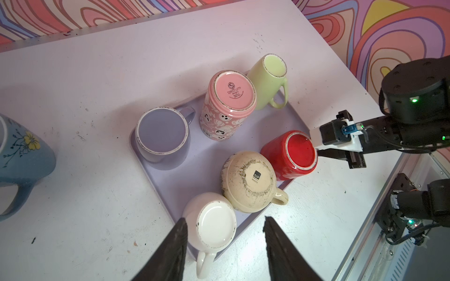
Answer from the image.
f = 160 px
In this photo, the way the red mug seen at x=289, y=152 must go, left or right, to reach the lilac mug seen at x=161, y=132 is left.
The gripper lines up with the white mug seen at x=208, y=214 by moving to the left.
In this shot, the vertical image direction of the white mug seen at x=208, y=214 with respect to the red mug seen at x=289, y=152 is down.
The vertical direction in the picture that takes the lavender tray seen at x=193, y=179 to the lilac mug seen at x=161, y=132 is up.
Carrying the lavender tray seen at x=193, y=179 to the red mug seen at x=289, y=152 means a horizontal move to the right in the frame.
depth from camera, the lavender tray seen at x=193, y=179 vs the white mug seen at x=208, y=214: farther
